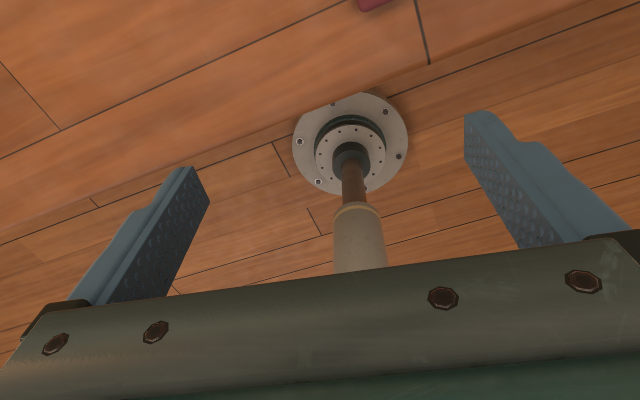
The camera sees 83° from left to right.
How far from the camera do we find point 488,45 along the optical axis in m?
1.043

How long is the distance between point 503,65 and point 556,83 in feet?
0.596

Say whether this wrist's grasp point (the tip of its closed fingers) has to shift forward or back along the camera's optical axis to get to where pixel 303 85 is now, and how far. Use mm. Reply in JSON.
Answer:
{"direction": "forward", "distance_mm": 229}

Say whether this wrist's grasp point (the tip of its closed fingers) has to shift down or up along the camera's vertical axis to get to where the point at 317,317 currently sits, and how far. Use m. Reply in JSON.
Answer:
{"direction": "down", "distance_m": 0.036}

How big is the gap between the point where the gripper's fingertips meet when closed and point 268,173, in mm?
1174

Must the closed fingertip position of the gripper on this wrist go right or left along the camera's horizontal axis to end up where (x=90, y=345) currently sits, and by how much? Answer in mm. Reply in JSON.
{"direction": "left", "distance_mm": 44}

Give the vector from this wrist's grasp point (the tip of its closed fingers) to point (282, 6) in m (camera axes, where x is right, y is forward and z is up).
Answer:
(-0.037, 0.187, 0.164)

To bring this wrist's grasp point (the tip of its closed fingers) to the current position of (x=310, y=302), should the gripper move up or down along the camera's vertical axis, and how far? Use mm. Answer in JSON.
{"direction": "down", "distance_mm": 34}

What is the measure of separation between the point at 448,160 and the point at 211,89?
104.0cm

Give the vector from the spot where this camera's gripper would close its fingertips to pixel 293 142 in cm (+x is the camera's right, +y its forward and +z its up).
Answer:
(-8.9, 103.2, 17.2)

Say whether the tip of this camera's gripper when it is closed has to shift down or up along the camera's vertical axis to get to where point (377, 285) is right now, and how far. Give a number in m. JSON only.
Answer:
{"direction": "down", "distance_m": 0.031}

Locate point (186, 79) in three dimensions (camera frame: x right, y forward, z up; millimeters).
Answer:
(-140, 380, 126)

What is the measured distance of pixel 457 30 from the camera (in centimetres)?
34.7

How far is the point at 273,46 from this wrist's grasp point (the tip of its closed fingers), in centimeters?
25.2

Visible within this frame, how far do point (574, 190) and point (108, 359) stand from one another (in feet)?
0.352

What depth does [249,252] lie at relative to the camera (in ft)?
5.038

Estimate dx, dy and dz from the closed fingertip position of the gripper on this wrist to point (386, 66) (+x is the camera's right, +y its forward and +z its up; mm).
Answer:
(65, 215, 119)

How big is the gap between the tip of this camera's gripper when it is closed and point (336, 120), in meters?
0.988

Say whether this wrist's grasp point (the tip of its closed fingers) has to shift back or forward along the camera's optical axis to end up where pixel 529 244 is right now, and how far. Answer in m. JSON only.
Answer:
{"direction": "back", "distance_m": 0.055}

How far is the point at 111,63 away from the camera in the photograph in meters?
0.372
